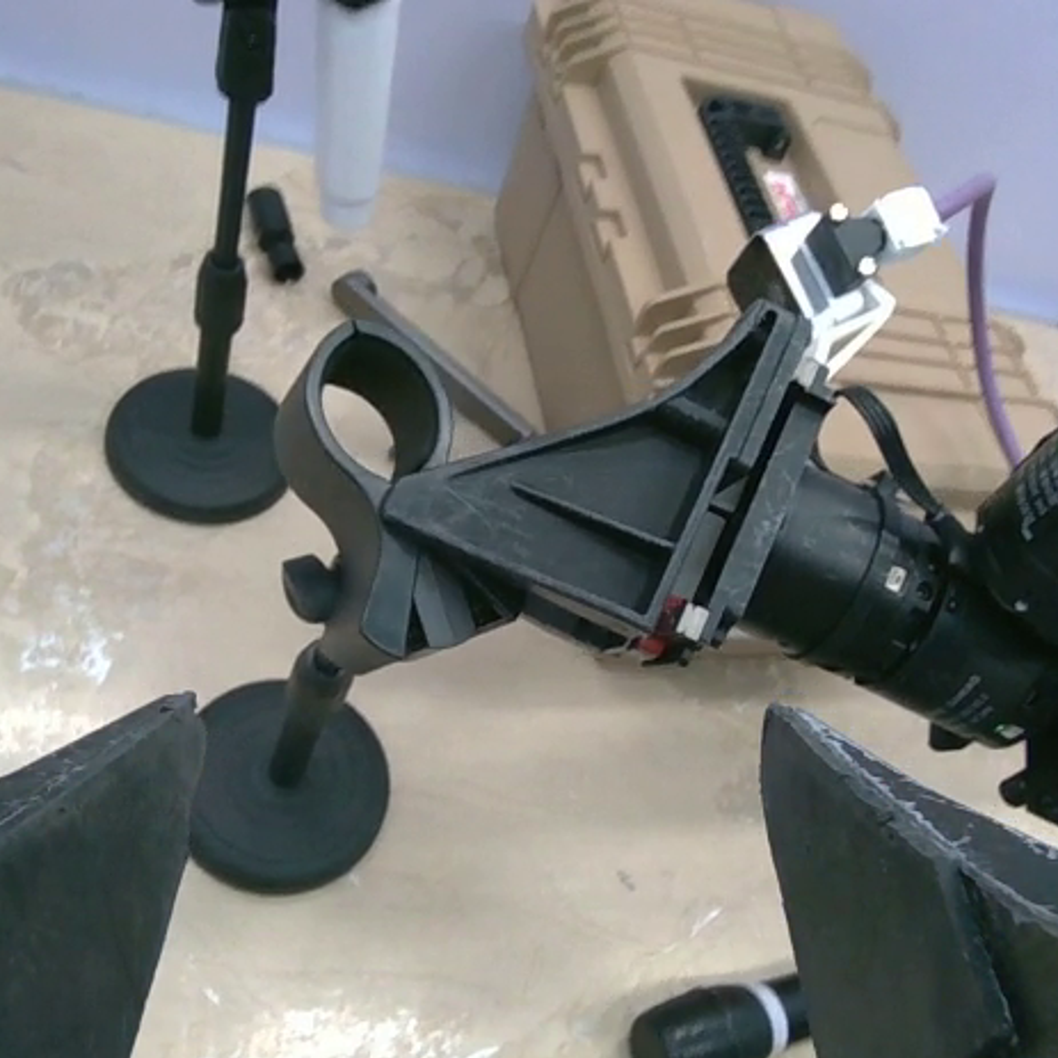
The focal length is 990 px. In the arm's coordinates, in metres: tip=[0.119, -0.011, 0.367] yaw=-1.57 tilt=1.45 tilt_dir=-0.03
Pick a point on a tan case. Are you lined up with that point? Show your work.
Tan case: at (618, 227)
Going straight down, the gripper lands at: (259, 1054)
Offset right in the picture ~ 0.113 m
Offset up in the picture ~ 0.390 m
Picture right, in the arm's axes = (cos(yaw), sin(yaw)) = (cos(-1.57), sin(-1.57)) = (0.001, -1.000)
Picture up, in the arm's axes = (-sin(yaw), cos(yaw)) = (1.000, 0.001)
Move = offset right * picture right + offset up * picture up = 0.113 * (0.001, -1.000) + 0.390 * (1.000, 0.001) = (0.390, -0.113) m
New position = tip + move = (0.119, -0.011) + (0.390, -0.113) = (0.509, -0.124) m
Length of the move = sqrt(0.390**2 + (-0.113)**2) = 0.406 m
Lined up (within 0.02 m)? 0.406 >= 0.02, so no
